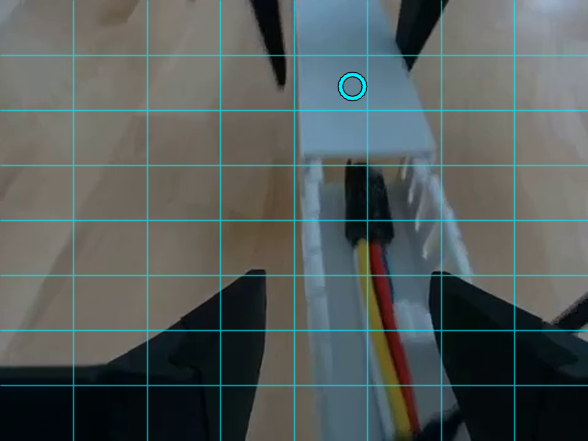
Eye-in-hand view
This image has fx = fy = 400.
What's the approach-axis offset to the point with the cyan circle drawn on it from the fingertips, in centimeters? 8.5 cm
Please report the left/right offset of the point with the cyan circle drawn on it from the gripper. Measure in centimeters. 0.9 cm right
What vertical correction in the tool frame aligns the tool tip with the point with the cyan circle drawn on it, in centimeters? 5.0 cm up
